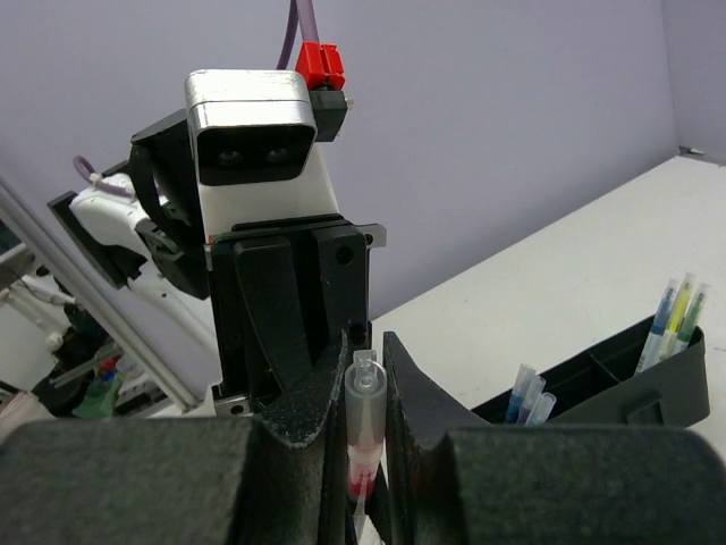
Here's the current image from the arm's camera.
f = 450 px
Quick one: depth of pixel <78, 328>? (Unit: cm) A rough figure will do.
I'd say 139 centimeters.
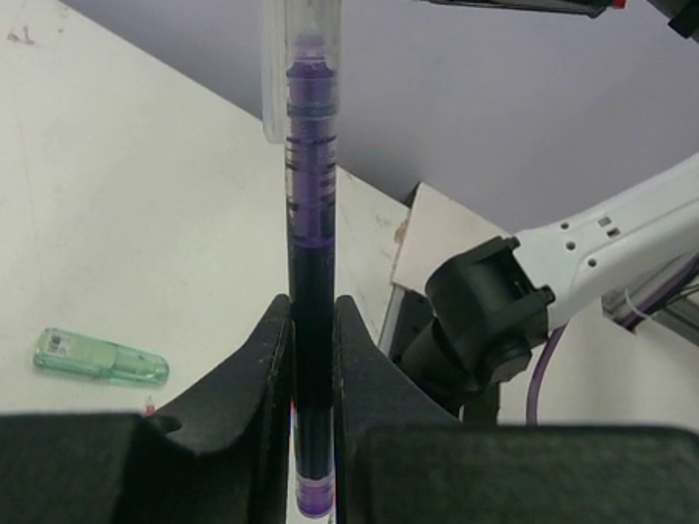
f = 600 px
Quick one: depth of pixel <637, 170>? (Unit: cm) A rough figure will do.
I'd say 68 centimeters.
